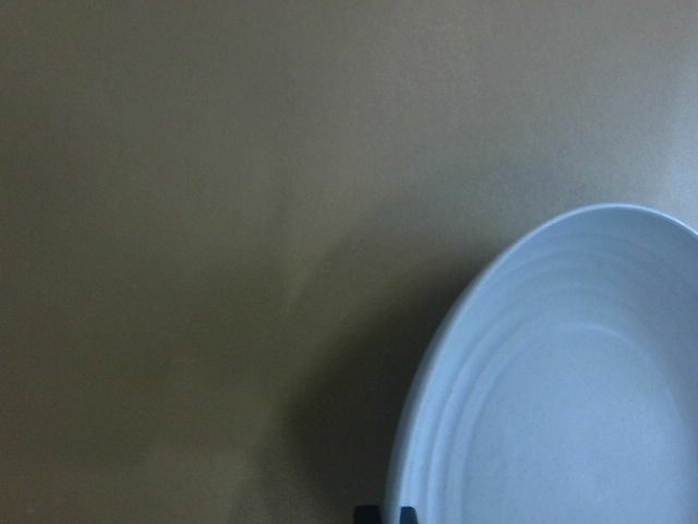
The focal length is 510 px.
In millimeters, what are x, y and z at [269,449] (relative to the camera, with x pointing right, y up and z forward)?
(-28, -66, 180)

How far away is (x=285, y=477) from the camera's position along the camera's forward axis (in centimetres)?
18.2

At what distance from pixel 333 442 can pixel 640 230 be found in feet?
0.482

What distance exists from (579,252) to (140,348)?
0.165 metres

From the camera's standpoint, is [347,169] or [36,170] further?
[347,169]

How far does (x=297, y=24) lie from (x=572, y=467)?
0.668 ft

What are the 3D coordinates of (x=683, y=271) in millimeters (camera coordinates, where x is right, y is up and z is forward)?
(143, -3, 215)

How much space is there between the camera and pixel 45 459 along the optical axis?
6.07 inches

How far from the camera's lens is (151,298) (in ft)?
0.544

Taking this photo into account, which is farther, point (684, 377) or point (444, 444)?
point (684, 377)

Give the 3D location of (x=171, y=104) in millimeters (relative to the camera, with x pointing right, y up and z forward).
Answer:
(-58, 53, 167)

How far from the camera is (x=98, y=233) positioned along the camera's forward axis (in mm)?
159

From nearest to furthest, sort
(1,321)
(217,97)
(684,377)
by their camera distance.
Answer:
(1,321)
(217,97)
(684,377)

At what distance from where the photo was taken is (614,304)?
215 millimetres

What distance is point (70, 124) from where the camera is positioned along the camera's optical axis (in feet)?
0.511

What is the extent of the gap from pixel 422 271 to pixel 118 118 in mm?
122

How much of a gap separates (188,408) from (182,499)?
30 millimetres

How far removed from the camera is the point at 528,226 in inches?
8.87

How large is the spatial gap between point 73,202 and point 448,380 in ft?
0.449

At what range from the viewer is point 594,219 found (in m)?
0.193

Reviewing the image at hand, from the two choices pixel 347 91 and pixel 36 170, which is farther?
pixel 347 91

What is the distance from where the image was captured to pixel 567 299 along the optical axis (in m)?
0.205

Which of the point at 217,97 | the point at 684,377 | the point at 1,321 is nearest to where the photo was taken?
the point at 1,321
